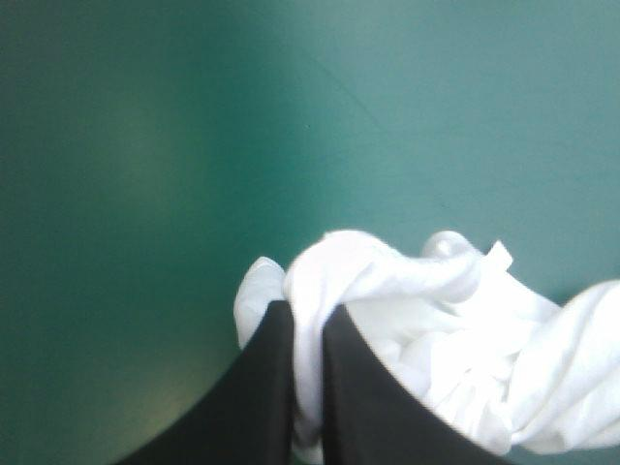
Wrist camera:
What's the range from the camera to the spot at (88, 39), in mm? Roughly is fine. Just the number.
366
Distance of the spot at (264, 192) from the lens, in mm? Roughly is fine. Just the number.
307
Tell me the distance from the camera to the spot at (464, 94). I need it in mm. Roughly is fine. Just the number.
305
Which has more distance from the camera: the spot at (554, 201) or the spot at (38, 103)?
spot at (38, 103)
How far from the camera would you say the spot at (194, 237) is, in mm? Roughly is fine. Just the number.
306
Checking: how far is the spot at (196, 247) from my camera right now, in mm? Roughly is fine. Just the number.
304
